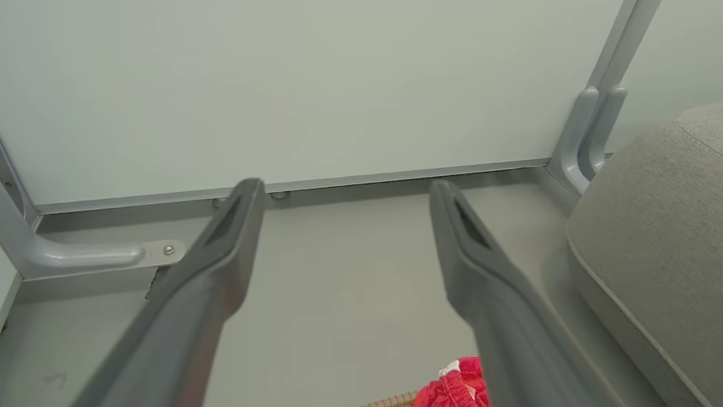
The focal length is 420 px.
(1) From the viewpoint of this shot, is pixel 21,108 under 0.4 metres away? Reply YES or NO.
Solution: NO
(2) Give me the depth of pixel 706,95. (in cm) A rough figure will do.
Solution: 87 centimetres
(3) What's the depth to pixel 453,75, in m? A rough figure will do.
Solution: 0.67 metres
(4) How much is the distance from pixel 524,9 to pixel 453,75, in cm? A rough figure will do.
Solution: 14 centimetres
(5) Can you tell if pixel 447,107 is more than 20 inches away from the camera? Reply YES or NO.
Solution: YES
